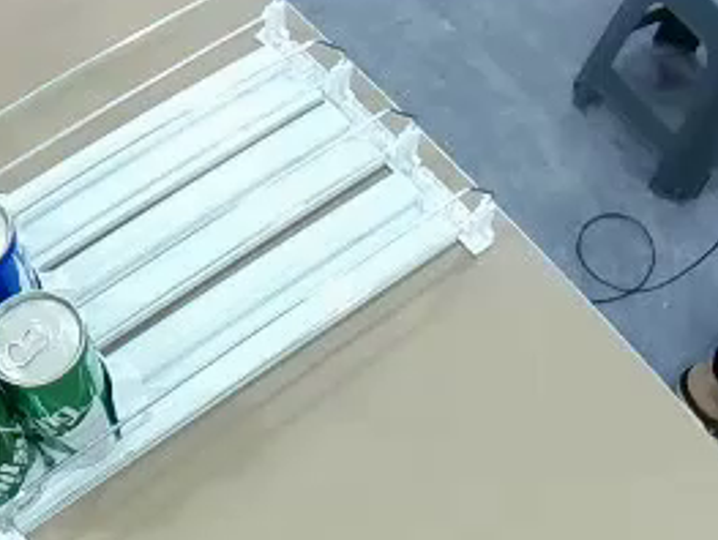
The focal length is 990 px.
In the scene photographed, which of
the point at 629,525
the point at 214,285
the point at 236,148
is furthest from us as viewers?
the point at 236,148

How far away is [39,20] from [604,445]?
1.741ft

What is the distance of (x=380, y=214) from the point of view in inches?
26.12

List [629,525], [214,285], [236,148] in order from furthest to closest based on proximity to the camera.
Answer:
[236,148] > [214,285] > [629,525]

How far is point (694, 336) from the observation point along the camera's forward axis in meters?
1.648

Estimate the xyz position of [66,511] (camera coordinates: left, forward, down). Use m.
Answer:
(0.173, 0.552, 0.142)

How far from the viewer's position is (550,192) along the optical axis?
176.6 centimetres

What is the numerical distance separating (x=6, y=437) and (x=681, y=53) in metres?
1.775

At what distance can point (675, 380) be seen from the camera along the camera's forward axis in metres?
1.603

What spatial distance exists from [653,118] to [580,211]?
240mm

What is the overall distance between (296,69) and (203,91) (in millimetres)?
70

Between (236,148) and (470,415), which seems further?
(236,148)

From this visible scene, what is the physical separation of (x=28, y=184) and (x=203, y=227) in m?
0.130

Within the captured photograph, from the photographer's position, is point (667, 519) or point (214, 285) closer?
point (667, 519)

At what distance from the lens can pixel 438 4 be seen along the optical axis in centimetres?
196.9

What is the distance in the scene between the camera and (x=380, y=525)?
562mm

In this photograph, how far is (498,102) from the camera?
185.7 centimetres

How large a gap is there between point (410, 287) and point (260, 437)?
142 millimetres

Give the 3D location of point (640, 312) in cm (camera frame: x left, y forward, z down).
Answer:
(-48.9, 166.2, 6.7)

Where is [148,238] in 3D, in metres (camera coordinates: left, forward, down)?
(0.139, 0.642, -0.022)

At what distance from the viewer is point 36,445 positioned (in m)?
0.510

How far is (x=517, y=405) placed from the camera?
60.6 cm
